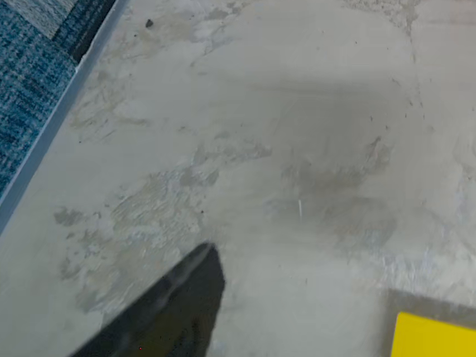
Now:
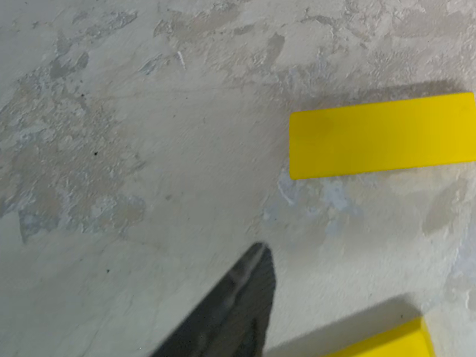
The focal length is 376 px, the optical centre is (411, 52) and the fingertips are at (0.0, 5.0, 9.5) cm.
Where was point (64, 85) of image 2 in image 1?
[188, 195]
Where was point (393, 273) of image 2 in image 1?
out of view
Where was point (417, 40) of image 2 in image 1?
out of view
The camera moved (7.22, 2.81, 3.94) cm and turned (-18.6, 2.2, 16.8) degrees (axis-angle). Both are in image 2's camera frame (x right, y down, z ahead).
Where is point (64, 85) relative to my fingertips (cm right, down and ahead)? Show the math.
Same point in image 1: (188, 195)
Lens distortion: small
Corrected for the turn = (188, 195) rotated by (18.6, -2.2, -16.8) degrees = (220, 125)
Shift in x = 220 - 64 = 156 px
Pixels from centre = 220 - 411 = -191 px
Depth = (focal length * move right - pixels from centre * move ahead) / shift = (376 * 7.22 - (-191) * 3.94) / 156 = (2714.72 - (-752.54)) / 156 = 3467.26 / 156 = 22.2 cm
Right of the camera = (x - centre x) * depth / focal length = (64 - 411) * 22.2 / 376 = -20.5 cm
Down from the camera = (y - centre y) * depth / focal length = (85 - 52) * 22.2 / 376 = 1.9 cm
Offset = (right, down, depth) - fingertips = (-20.5, 1.9, 22.2) - (0.0, 5.0, 9.5) = (-20.5, -3.1, 12.7) cm
Would the fingertips close on that exact spot? no
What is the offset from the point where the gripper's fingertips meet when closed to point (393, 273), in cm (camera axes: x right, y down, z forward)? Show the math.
Same point in image 1: out of view, so can't triangulate
Depth by eye: about 17.5 cm
Right of the camera: about -0.8 cm
Down from the camera: about 9.7 cm
Offset = (right, down, depth) - fingertips = (-0.8, 9.7, 17.5) - (0.0, 5.0, 9.5) = (-0.8, 4.7, 8.0) cm
Would the fingertips close on that exact spot? no
